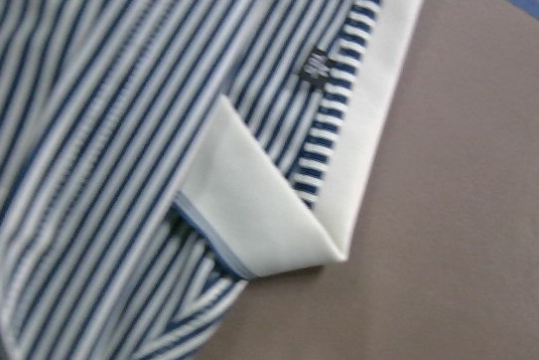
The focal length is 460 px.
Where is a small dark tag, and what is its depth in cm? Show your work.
Location: (316, 69)
Edges: (309, 83), (326, 53)
Size in the image = √((326 − 309)² + (83 − 53)²) = 34 px
Real size ≈ 1.5 cm
Depth = focal length × real size / size in the image = 460 × 1.5 / 34 = 20.3 cm
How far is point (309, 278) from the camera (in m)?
0.19
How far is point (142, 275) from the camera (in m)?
0.17
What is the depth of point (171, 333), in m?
0.17
